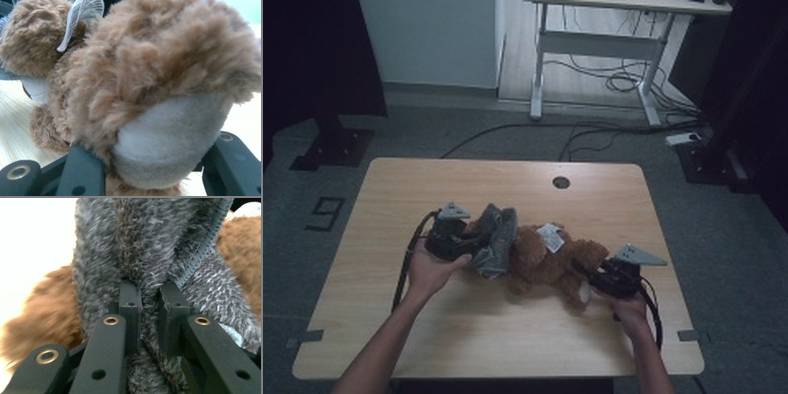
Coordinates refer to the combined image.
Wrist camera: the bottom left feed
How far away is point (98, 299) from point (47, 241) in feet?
0.75

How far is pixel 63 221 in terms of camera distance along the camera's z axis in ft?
1.04

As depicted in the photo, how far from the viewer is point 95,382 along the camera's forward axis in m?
0.05

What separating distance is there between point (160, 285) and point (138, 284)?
1.2cm

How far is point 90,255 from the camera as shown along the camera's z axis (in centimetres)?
10.1

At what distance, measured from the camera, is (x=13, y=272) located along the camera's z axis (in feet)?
0.81

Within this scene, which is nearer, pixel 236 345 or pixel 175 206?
pixel 236 345

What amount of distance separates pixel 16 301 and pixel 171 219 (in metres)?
0.21

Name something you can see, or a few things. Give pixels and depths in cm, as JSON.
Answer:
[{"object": "fuzzy grey knit garment", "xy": [154, 249], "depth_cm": 9.4}]

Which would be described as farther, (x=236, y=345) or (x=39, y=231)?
(x=39, y=231)

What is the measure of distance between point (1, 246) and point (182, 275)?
0.28m

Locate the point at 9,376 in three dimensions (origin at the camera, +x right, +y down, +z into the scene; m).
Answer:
(-0.119, 0.080, 0.181)

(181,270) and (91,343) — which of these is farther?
(181,270)

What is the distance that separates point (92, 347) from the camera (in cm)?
6.1

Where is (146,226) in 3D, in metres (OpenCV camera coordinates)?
(0.008, -0.034, 0.088)

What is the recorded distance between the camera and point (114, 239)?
0.329ft

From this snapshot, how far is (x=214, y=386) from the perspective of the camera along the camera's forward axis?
52mm

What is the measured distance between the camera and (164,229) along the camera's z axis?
0.301 feet
